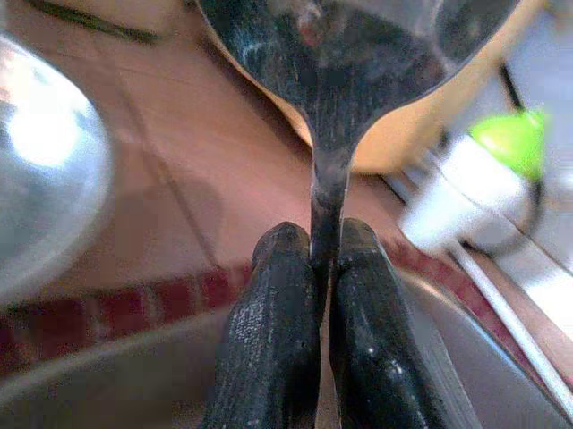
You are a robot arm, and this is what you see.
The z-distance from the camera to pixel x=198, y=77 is 30.2 cm.
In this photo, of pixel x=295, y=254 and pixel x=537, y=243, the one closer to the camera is pixel x=295, y=254.
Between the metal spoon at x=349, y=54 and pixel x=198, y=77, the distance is 25.6 cm.
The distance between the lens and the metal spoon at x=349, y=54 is 7.5 cm.
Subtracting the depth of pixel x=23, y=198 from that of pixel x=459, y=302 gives 12.1 cm.
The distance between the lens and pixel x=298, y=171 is 26.4 cm.
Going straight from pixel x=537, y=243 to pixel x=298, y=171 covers 20.7 cm.
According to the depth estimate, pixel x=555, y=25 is 27.7 cm from the camera.
